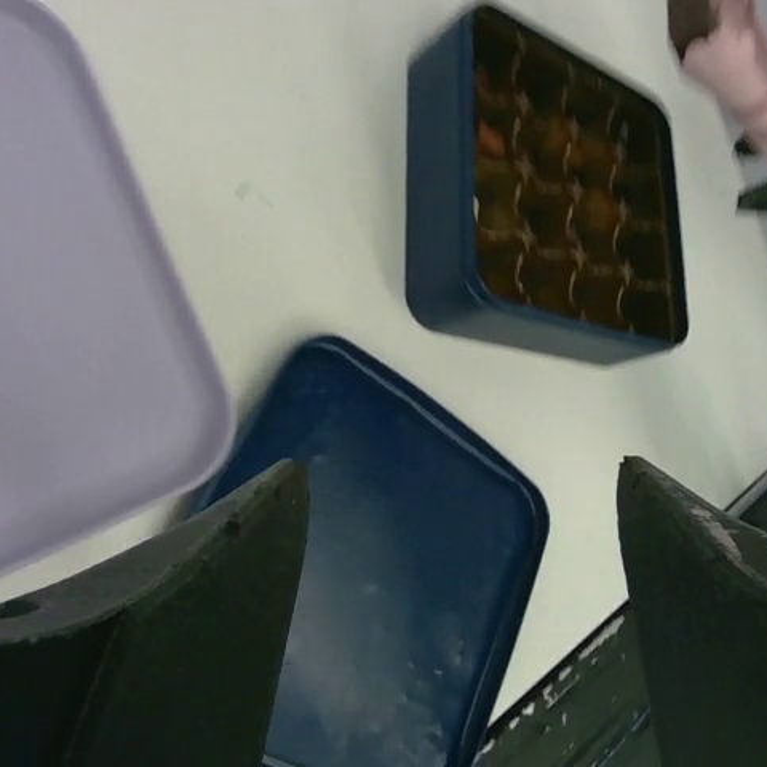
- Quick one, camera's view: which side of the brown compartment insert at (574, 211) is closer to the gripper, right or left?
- Left.
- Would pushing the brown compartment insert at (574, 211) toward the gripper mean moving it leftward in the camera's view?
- Yes.
